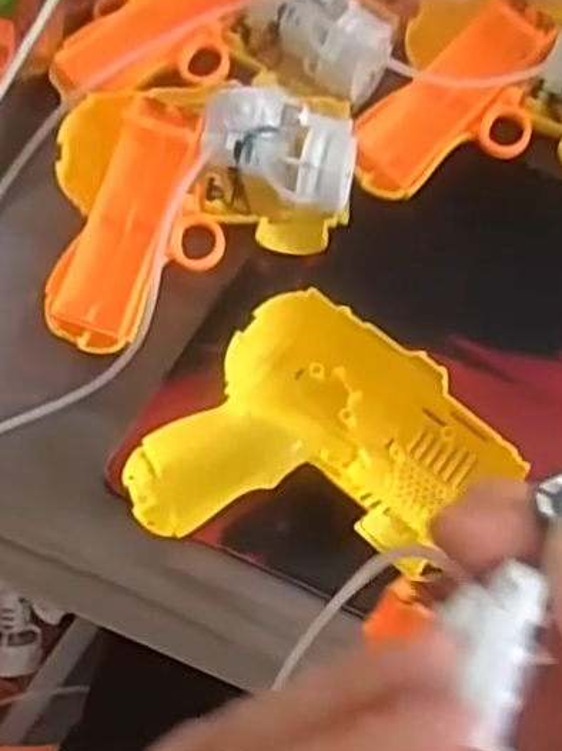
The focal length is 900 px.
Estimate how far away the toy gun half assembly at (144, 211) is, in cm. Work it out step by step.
Endpoints: (43, 304), (350, 120)
True span: about 15.8 cm
Apparent span = sqrt((350 - 43)^2 + (304 - 120)^2) = 358 px
Depth = focal length * true span / apparent span = 900 * 15.8 / 358 = 39.7 cm
